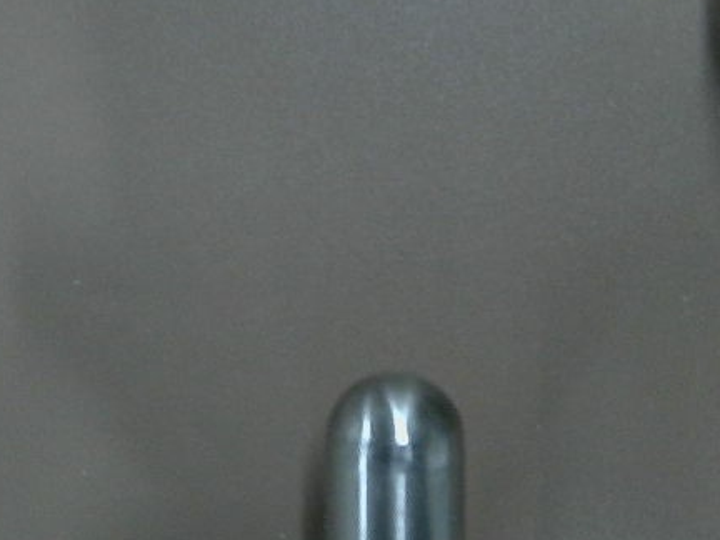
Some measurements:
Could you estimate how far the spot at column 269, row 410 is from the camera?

around 18.2 centimeters

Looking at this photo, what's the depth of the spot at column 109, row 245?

around 18.0 centimeters

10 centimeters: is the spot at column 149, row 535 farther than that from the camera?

yes

